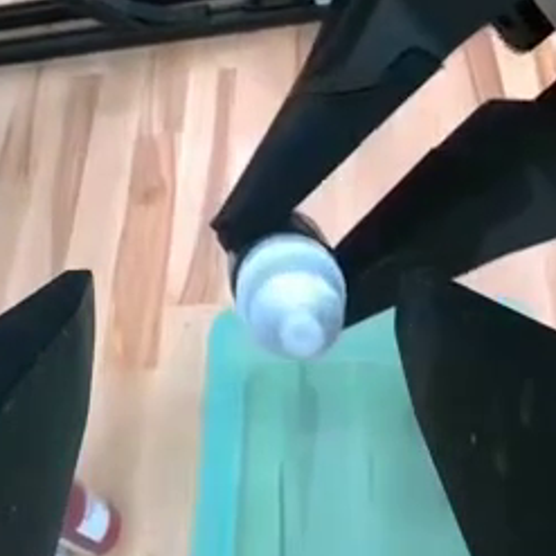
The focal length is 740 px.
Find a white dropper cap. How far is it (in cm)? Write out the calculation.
Position in the image: (287, 291)
Opposite edges: (291, 230), (291, 356)
Size in pixels = 356 - 230 = 126 px
Actual size ~ 2.0 cm
Distance = focal length * actual size / size in pixels = 740 * 2.0 / 126 = 11.7 cm
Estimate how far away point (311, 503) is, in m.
0.440
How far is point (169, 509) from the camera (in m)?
0.459
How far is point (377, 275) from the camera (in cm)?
13.2
